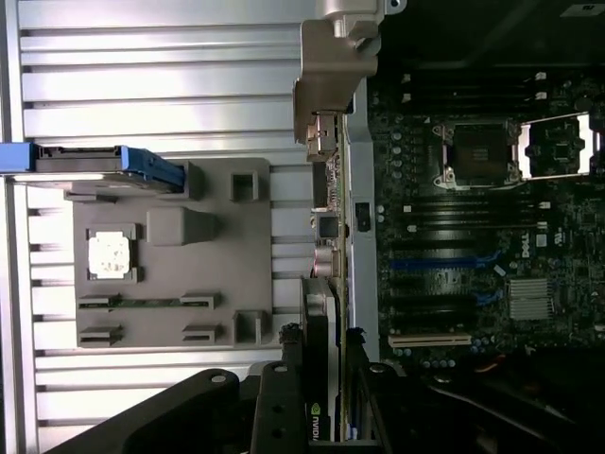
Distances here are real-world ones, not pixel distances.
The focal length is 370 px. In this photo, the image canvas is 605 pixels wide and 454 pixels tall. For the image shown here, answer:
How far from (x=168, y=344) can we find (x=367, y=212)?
284mm

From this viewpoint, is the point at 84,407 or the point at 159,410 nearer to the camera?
the point at 159,410

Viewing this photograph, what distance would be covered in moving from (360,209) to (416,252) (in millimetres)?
177

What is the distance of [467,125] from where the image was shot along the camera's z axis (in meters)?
0.400

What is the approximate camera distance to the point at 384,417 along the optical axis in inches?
3.24

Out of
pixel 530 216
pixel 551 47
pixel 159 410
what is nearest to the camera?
pixel 159 410

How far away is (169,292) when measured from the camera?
1.347 feet

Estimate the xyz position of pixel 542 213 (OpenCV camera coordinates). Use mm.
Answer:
(260, -20, 398)

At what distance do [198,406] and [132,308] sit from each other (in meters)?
0.333

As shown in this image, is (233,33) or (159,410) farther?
(233,33)

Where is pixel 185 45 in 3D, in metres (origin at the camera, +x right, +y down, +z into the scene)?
(-0.129, -0.207, 0.412)

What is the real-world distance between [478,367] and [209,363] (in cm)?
29.0

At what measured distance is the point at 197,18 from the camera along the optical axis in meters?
0.411

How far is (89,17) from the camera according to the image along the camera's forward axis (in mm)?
411

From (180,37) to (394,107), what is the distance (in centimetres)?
25.0

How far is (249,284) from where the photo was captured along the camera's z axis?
1.360ft

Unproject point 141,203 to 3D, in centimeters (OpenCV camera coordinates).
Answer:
(-17.6, -3.1, 40.8)

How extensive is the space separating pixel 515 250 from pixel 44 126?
0.541m

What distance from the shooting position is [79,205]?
407mm

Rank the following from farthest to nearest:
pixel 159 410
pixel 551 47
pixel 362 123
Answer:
pixel 551 47 → pixel 362 123 → pixel 159 410

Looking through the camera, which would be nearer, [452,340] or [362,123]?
[362,123]

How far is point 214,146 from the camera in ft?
1.365

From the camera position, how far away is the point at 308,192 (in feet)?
1.371
